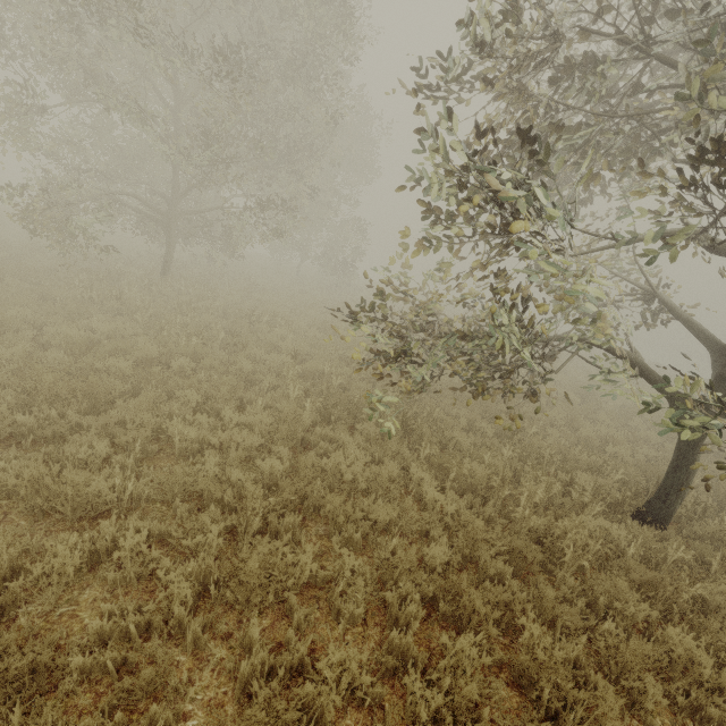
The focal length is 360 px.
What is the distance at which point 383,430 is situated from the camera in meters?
5.86

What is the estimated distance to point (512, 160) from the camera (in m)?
4.64

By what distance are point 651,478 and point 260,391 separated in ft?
32.7

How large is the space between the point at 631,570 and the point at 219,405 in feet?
23.2

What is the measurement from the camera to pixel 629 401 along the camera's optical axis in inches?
608

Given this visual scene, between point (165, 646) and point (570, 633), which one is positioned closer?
point (165, 646)

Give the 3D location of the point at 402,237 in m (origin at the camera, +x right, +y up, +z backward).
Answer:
(0.48, 1.53, -4.42)

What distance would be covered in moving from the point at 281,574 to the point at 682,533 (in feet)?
26.8

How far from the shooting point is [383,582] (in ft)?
14.8

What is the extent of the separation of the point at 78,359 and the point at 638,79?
1033 cm

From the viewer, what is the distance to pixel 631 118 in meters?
5.34

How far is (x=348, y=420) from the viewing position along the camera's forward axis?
7578mm

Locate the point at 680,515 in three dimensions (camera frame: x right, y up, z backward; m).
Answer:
(6.72, -3.23, -7.69)

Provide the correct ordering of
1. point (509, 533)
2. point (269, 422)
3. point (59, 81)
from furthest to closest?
point (59, 81) → point (269, 422) → point (509, 533)

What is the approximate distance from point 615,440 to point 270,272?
22458 mm

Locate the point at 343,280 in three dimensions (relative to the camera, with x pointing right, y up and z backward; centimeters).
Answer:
(-147, 611, -2695)

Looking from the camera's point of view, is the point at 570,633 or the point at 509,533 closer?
the point at 570,633

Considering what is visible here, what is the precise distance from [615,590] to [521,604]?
5.20ft

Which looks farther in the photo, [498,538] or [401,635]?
[498,538]

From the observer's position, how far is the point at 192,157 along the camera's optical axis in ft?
36.7

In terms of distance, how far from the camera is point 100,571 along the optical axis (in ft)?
12.0

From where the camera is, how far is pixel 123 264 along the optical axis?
1523 cm

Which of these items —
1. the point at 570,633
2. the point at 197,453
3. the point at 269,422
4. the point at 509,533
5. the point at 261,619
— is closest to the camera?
the point at 261,619
